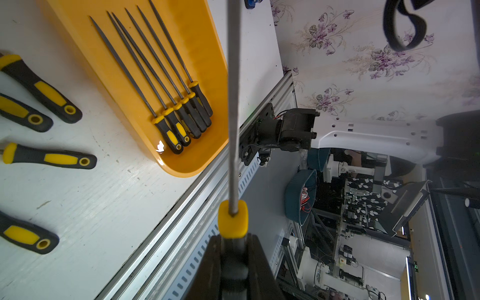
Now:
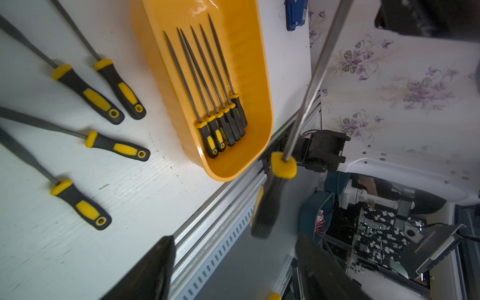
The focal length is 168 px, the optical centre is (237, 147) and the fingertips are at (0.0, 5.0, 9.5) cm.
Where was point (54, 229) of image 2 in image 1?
out of view
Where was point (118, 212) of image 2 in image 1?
[68, 229]
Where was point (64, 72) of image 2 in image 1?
out of view
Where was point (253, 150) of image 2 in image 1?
[221, 138]
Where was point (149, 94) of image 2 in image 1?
[85, 93]
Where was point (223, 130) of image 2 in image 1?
[185, 123]
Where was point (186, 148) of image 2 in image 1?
[141, 147]
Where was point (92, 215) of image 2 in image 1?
[29, 239]
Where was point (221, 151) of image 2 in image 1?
[187, 145]
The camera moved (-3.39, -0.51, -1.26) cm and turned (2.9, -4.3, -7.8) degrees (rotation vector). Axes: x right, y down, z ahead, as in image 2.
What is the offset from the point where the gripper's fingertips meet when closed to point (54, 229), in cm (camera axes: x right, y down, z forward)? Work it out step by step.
In image 1: out of view, so can't triangulate
Depth by eye ≈ 16.2 cm
Right of the camera ≈ -17.7 cm
Down from the camera ≈ 7.4 cm
Offset = (right, down, depth) - fingertips = (-17.7, 7.4, 16.2) - (0.0, 5.0, 9.5) = (-17.7, 2.4, 6.7) cm
Between the fingers? no
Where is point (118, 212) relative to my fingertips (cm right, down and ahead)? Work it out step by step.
In image 1: (68, 229)
Lens distortion: small
Without the rotation = (68, 229) rotated by (-2.9, 4.3, 7.8) degrees = (79, 211)
Disparity in x = 79 - 118 = -39 px
Pixels from centre = 79 - 237 = -158 px
Depth = (focal length × move right - pixels from centre × move ahead) / disparity = (168 × (-3.39) - (-158) × (-1.26)) / (-39) = (-569.52 - 199.08) / (-39) = -768.6 / (-39) = 19.7 cm
Right of the camera ≈ -14.0 cm
Down from the camera ≈ 7.1 cm
Offset = (right, down, depth) - fingertips = (-14.0, 7.1, 19.7) - (0.0, 5.0, 9.5) = (-14.0, 2.1, 10.2) cm
Between the fingers? no
